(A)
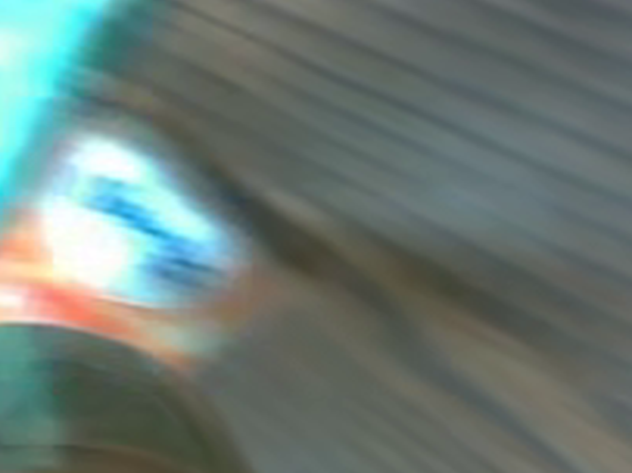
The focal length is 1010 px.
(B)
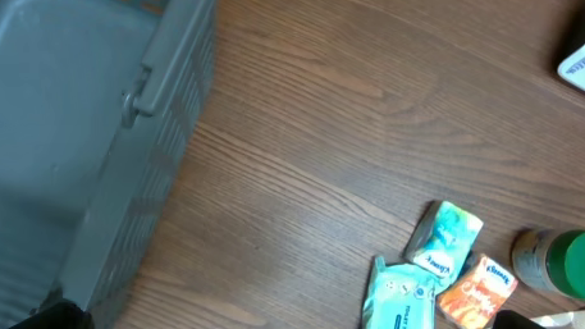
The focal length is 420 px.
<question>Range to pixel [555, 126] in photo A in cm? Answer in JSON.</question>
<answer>{"value_cm": 20.8}</answer>
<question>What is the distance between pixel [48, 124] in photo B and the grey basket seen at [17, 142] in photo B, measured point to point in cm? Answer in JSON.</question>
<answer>{"value_cm": 3.4}</answer>
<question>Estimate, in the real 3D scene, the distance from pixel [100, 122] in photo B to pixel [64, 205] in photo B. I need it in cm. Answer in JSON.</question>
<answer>{"value_cm": 9.1}</answer>
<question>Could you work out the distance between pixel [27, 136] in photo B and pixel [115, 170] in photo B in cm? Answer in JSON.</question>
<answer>{"value_cm": 29.6}</answer>
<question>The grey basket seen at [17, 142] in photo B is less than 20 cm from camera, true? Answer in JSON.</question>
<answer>{"value": false}</answer>
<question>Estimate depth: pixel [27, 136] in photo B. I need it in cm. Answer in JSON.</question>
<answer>{"value_cm": 41.4}</answer>
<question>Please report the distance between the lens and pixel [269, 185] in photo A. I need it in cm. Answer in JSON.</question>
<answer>{"value_cm": 22.0}</answer>
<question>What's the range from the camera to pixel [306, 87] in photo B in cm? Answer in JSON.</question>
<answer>{"value_cm": 46.8}</answer>
